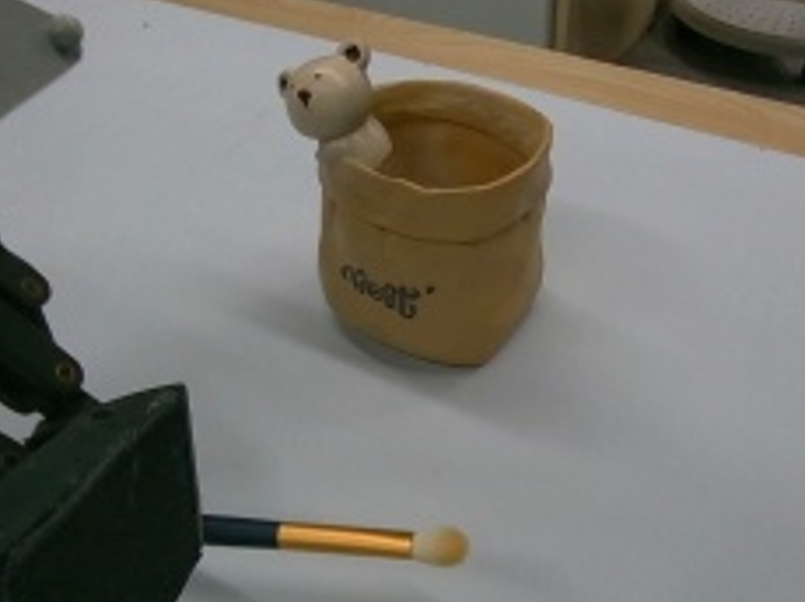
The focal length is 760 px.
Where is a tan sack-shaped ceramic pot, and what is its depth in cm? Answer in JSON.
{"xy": [432, 222], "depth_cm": 23.1}
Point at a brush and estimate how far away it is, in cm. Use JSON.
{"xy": [435, 547], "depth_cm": 19.2}
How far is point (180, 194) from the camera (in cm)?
36.4
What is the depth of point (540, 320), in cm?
29.5
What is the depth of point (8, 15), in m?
0.130
